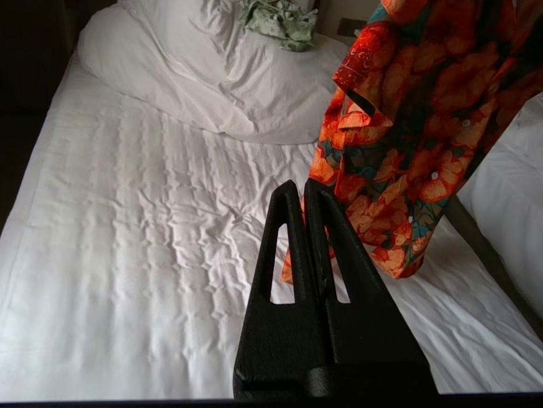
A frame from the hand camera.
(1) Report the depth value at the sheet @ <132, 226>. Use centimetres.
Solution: 82.9 centimetres
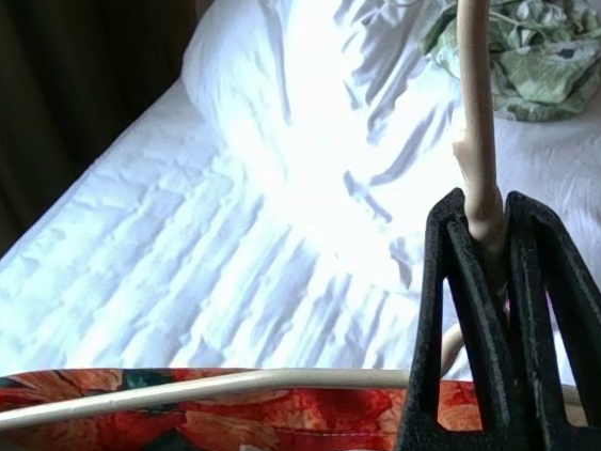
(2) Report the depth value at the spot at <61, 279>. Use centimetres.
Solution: 108.1 centimetres
